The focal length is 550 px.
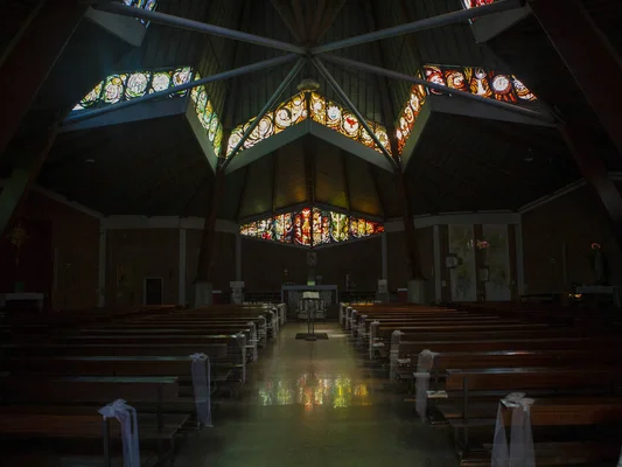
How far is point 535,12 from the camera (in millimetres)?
7663

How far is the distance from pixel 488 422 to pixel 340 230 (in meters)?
22.1

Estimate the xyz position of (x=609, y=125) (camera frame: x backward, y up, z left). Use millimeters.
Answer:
(-7204, 1419, -3927)

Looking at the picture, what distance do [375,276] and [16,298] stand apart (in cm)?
1472

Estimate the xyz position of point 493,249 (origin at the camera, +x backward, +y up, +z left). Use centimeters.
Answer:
(-2220, -64, -738)

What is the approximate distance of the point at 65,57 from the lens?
10048mm

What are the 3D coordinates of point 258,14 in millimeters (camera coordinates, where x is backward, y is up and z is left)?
(-17635, 7056, 1694)

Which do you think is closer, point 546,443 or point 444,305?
point 546,443

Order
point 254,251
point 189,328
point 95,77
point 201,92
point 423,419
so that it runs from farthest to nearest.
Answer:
1. point 254,251
2. point 201,92
3. point 95,77
4. point 189,328
5. point 423,419

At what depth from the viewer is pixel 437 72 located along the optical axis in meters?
15.5

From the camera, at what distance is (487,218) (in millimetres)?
22383

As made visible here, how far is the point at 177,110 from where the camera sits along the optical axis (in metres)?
15.0

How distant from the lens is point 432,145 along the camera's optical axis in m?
17.8

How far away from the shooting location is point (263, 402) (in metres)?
5.42

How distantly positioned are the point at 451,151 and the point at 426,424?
48.0 ft

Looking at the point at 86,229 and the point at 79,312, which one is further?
the point at 86,229

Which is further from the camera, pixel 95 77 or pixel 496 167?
pixel 496 167

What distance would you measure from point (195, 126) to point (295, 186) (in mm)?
8326

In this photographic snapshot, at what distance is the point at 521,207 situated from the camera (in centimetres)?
2171

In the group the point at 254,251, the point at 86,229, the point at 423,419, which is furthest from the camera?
the point at 254,251

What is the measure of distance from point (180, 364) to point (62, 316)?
6.75 meters

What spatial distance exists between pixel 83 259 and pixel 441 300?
45.5 feet

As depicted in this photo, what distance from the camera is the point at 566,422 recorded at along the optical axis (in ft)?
9.63
